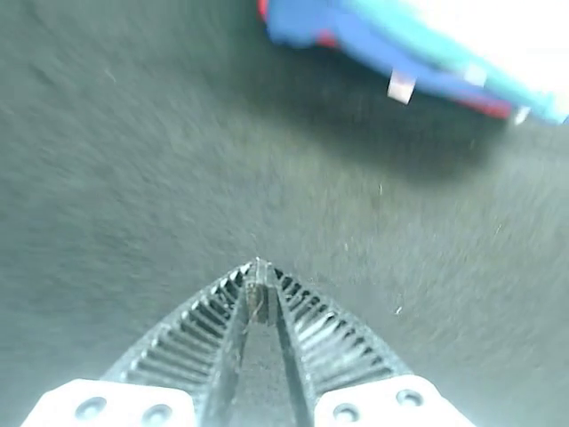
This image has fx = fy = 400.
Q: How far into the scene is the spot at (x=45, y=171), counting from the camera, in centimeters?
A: 17.2 cm
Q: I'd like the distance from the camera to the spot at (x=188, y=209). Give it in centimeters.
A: 18.6 cm
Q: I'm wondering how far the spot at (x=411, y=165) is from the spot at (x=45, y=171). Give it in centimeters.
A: 18.4 cm
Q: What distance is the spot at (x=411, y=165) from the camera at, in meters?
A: 0.231 m
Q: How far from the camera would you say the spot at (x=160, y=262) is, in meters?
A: 0.177 m
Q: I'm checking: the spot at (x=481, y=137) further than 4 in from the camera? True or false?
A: true
